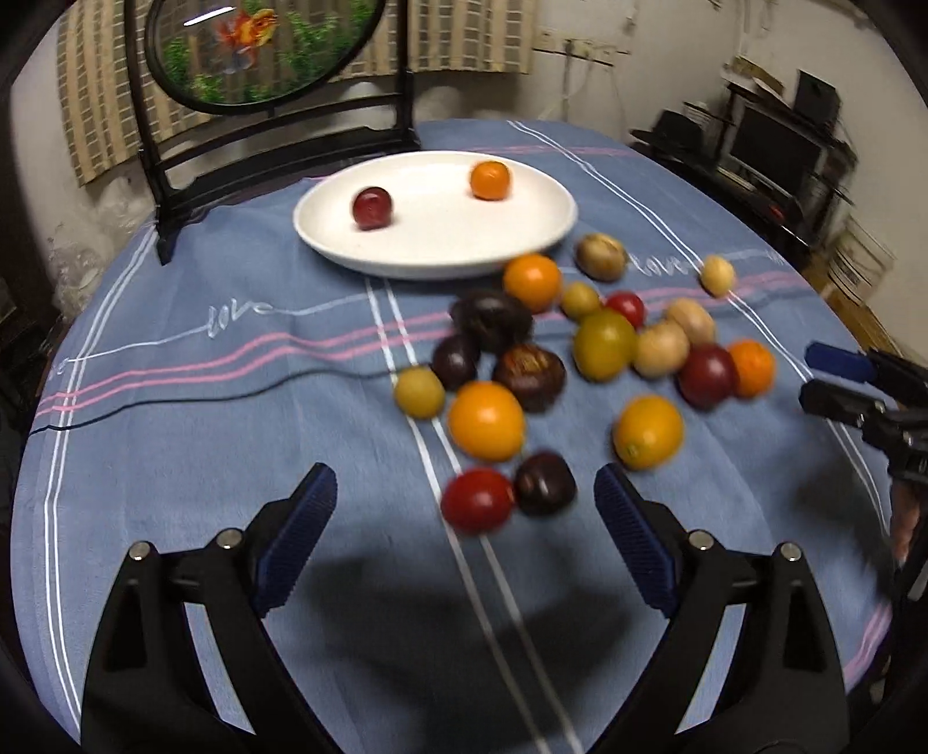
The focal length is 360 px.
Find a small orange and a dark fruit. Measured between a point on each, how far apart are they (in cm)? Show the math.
Small orange: pixel (755, 362), depth ≈ 18.0 cm
Dark fruit: pixel (529, 370), depth ≈ 18.7 cm
Offset across the image ≈ 16.1 cm
Depth offset = 18.7 - 18.0 = 0.7 cm
Distance = √(offset across the image² + depth offset²) = √(16.1² + 0.7²) = 16.1 cm
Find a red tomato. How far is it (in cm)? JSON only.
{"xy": [478, 501], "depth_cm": 13.5}
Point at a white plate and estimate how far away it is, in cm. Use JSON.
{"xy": [442, 234], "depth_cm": 29.6}
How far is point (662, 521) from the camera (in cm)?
7.5
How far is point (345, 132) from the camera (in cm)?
36.8
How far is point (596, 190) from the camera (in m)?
0.373
